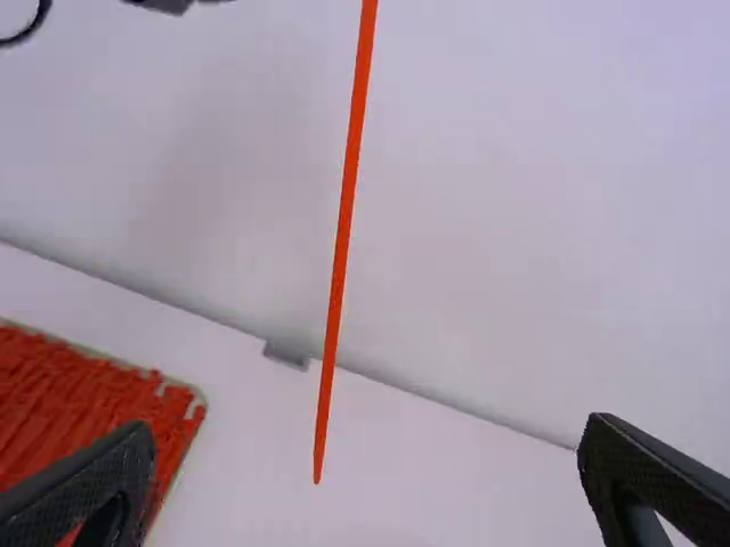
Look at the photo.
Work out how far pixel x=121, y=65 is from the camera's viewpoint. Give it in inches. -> 18.4
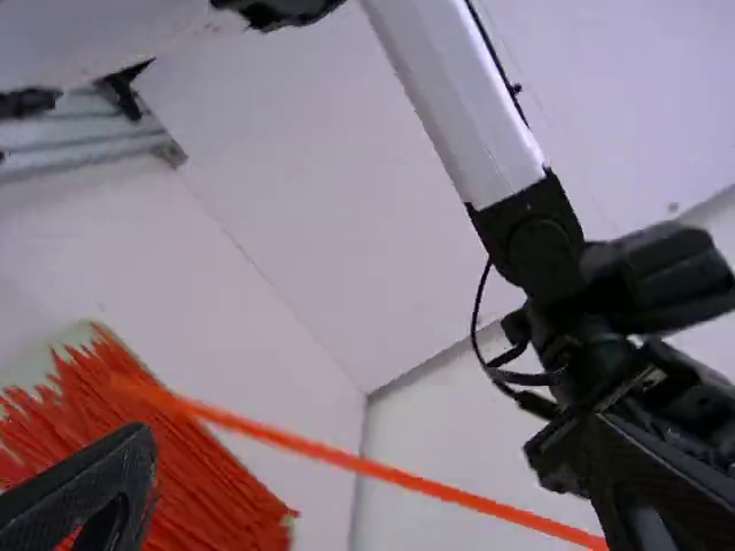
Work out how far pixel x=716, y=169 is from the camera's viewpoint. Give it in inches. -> 30.9
